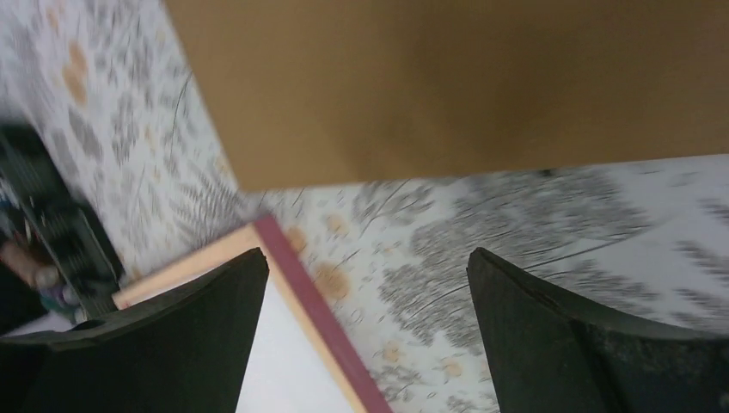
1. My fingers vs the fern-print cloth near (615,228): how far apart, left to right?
right by 10.0 centimetres
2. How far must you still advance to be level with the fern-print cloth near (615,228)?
around 0.8 centimetres
